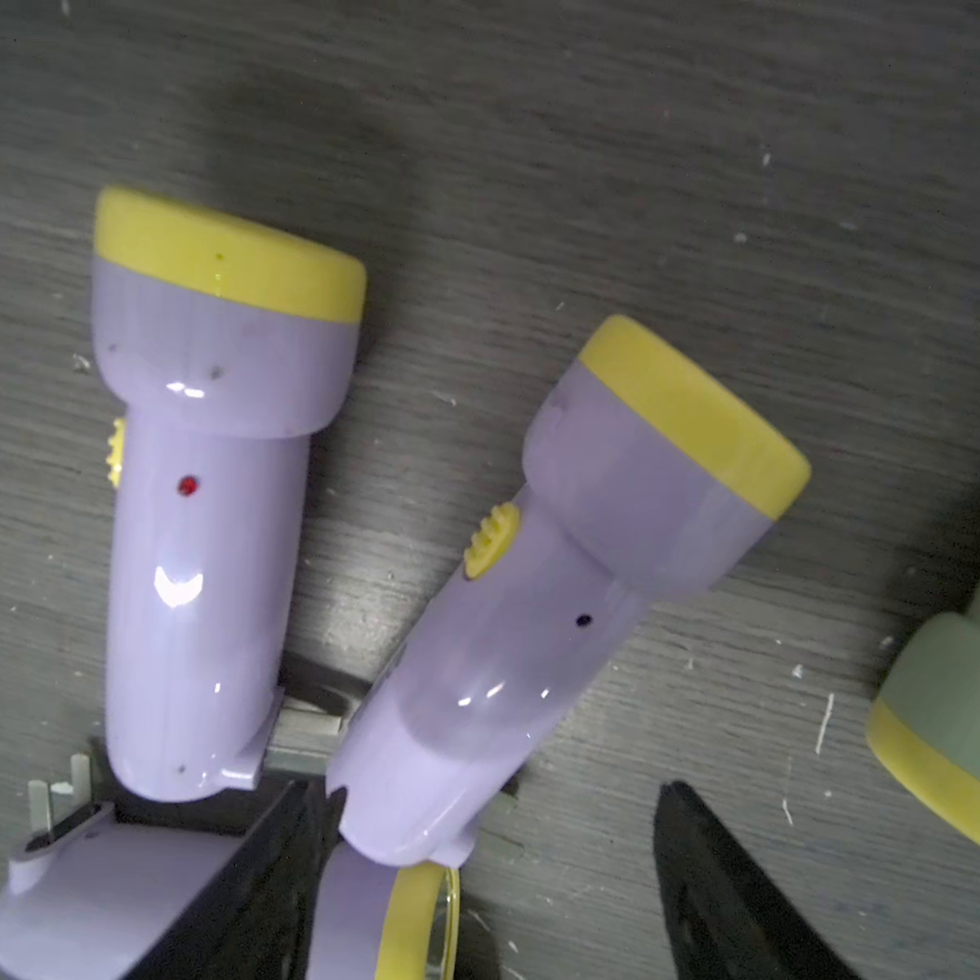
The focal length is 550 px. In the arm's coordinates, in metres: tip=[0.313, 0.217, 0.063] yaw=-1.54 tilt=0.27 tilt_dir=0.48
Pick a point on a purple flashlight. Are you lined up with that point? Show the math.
Purple flashlight: at (202, 525)
Going straight down, the gripper lands at: (513, 747)
Offset right in the picture ≈ -0.059 m
Offset up in the picture ≈ 0.042 m
Picture right, in the arm's axes = (cos(yaw), sin(yaw)) = (cos(-1.54), sin(-1.54)) = (0.031, -1.000)
Picture up, in the arm's axes = (-sin(yaw), cos(yaw)) = (1.000, 0.031)
Move = offset right * picture right + offset up * picture up = -0.059 * (0.031, -1.000) + 0.042 * (1.000, 0.031) = (0.040, 0.060) m
Goal = tip + move = (0.313, 0.217) + (0.040, 0.060) = (0.353, 0.277) m
Length of the move = sqrt(0.040^2 + 0.060^2) = 0.072 m
Lined up (within 0.02 m)? 0.072 >= 0.02, so no
